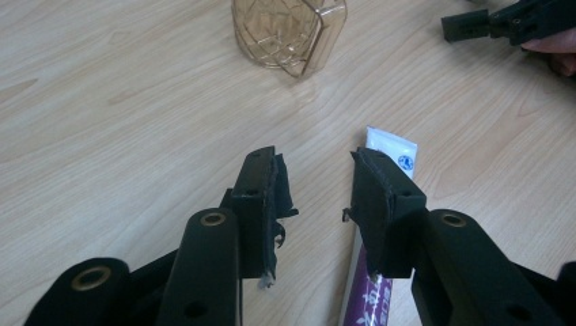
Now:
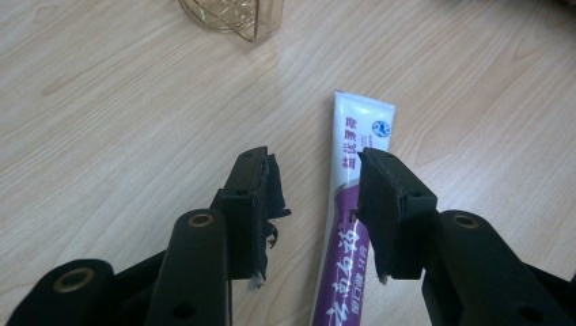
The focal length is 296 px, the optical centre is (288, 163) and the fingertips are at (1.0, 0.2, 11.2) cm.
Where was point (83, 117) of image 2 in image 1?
[142, 126]
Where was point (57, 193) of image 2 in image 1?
[111, 191]
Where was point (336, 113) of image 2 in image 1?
[367, 145]
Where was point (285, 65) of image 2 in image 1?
[323, 101]
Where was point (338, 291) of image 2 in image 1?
[368, 302]
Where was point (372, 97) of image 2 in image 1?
[398, 135]
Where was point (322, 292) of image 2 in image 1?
[352, 303]
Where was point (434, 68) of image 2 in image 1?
[450, 116]
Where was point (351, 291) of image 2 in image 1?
[380, 303]
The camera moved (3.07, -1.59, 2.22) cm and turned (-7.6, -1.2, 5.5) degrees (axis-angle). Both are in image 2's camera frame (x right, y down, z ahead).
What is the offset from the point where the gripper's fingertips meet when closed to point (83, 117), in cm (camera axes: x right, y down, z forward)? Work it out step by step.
Match in image 1: (142, 126)
Lens distortion: small
Corrected for the turn = (142, 126) rotated by (7.6, 1.2, -5.5) degrees = (142, 100)
Disparity in x = 142 - 83 = 59 px
Pixels from centre = 142 - 288 = -146 px
Depth = (focal length · move right - pixels from centre · move ahead) / disparity = (296 · 3.07 - (-146) · 2.22) / 59 = (908.72 - (-324.12)) / 59 = 1232.84 / 59 = 20.9 cm
Right of the camera = (x - centre x) · depth / focal length = (83 - 288) · 20.9 / 296 = -14.5 cm
Down from the camera = (y - centre y) · depth / focal length = (117 - 163) · 20.9 / 296 = -3.2 cm
From the fingertips = (right, down, depth) - fingertips = (-14.5, -3.2, 20.9) - (1.0, 0.2, 11.2) = (-15.5, -3.4, 9.7) cm
Between the fingers? no
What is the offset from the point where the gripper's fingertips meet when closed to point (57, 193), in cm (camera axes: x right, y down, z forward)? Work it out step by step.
Match in image 1: (111, 191)
Lens distortion: small
Corrected for the turn = (111, 191) rotated by (7.6, 1.2, -5.5) degrees = (122, 168)
Disparity in x = 122 - 57 = 65 px
Pixels from centre = 122 - 288 = -166 px
Depth = (focal length · move right - pixels from centre · move ahead) / disparity = (296 · 3.07 - (-166) · 2.22) / 65 = (908.72 - (-368.52)) / 65 = 1277.24 / 65 = 19.6 cm
Right of the camera = (x - centre x) · depth / focal length = (57 - 288) · 19.6 / 296 = -15.3 cm
Down from the camera = (y - centre y) · depth / focal length = (193 - 163) · 19.6 / 296 = 2.0 cm
From the fingertips = (right, down, depth) - fingertips = (-15.3, 2.0, 19.6) - (1.0, 0.2, 11.2) = (-16.3, 1.8, 8.4) cm
Between the fingers? no
